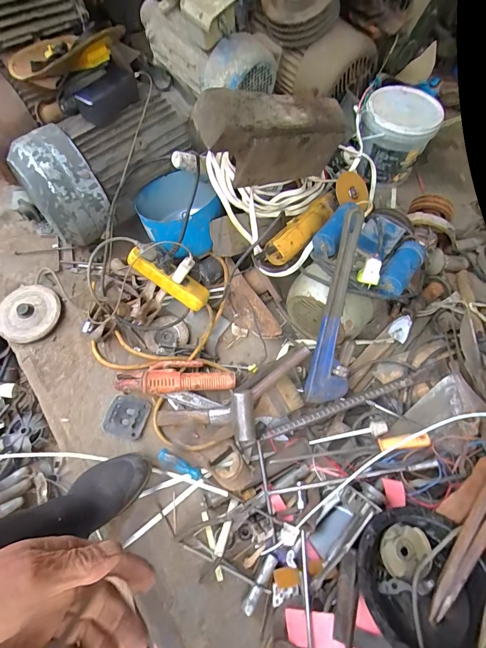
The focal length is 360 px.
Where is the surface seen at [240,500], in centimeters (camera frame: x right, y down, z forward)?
(-0.5, 32.6, 66.0)

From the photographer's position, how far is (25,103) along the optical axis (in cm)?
88.7

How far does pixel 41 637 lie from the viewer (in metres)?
0.254

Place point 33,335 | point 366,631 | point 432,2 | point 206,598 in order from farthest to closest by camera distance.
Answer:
point 432,2 → point 33,335 → point 206,598 → point 366,631

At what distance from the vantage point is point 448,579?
522 millimetres

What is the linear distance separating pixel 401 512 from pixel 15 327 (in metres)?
0.880

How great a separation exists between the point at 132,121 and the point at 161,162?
102 millimetres

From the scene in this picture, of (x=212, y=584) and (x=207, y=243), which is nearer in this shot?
(x=212, y=584)

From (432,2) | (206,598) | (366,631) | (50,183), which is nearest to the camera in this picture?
(366,631)

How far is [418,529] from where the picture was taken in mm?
576

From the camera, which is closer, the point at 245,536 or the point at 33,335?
the point at 245,536

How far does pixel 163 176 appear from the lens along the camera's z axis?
0.869 m

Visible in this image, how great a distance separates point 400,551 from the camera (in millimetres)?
565

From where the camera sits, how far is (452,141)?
1.241 meters

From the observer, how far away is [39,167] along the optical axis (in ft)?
2.416

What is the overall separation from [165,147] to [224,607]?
0.936m

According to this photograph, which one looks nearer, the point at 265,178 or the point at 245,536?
the point at 245,536

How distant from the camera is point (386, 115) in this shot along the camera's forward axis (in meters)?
0.950

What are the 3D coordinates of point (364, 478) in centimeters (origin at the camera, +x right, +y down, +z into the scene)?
(21.2, 26.9, 62.6)

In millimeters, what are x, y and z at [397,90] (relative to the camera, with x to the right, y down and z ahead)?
(434, -655, 1005)

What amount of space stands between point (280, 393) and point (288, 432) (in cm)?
8.2

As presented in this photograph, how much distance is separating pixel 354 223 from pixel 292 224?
185 mm

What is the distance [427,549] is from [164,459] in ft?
1.500
